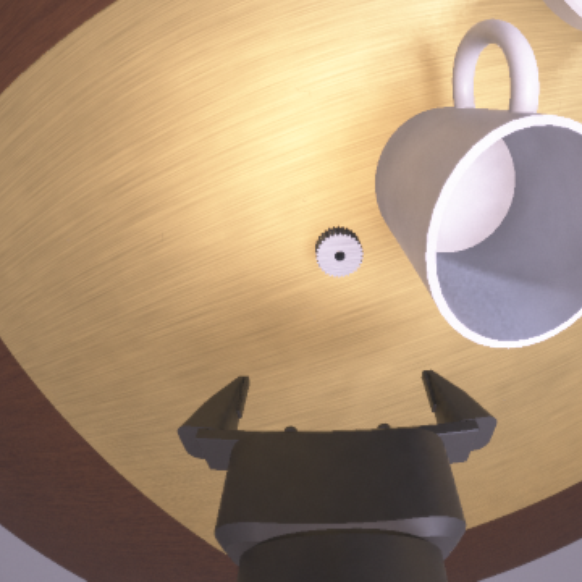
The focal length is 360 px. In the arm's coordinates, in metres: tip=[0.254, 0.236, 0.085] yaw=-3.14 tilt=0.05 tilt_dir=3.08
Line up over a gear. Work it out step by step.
Gear: at (335, 243)
Spot straight below the gripper: (329, 321)
Offset right in the picture ≈ 0.004 m
Offset up in the picture ≈ 0.055 m
Picture right, in the arm's axes = (cos(yaw), sin(yaw)) = (cos(-3.14), sin(-3.14)) = (-1.000, -0.002)
Picture up, in the arm's axes = (-sin(yaw), cos(yaw)) = (0.002, -1.000)
Move = offset right * picture right + offset up * picture up = 0.004 * (-1.000, -0.002) + 0.055 * (0.002, -1.000) = (-0.004, -0.055) m
New position = tip + move = (0.254, 0.236) + (-0.004, -0.055) = (0.250, 0.181) m
Distance to move = sqrt((-0.004)^2 + (-0.055)^2) = 0.055 m
Lined up before moving (within 0.02 m)? 0.055 >= 0.02, so no
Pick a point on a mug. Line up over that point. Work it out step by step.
Mug: at (506, 207)
Spot straight below the gripper: (329, 321)
Offset right in the picture ≈ 0.103 m
Offset up in the picture ≈ 0.071 m
Picture right, in the arm's axes = (cos(yaw), sin(yaw)) = (cos(-3.14), sin(-3.14)) = (-1.000, -0.002)
Picture up, in the arm's axes = (-sin(yaw), cos(yaw)) = (0.002, -1.000)
Move = offset right * picture right + offset up * picture up = 0.103 * (-1.000, -0.002) + 0.071 * (0.002, -1.000) = (-0.103, -0.071) m
New position = tip + move = (0.254, 0.236) + (-0.103, -0.071) = (0.151, 0.165) m
Distance to move = sqrt((-0.103)^2 + (-0.071)^2) = 0.125 m
Lined up before moving (within 0.02 m)? 0.125 >= 0.02, so no
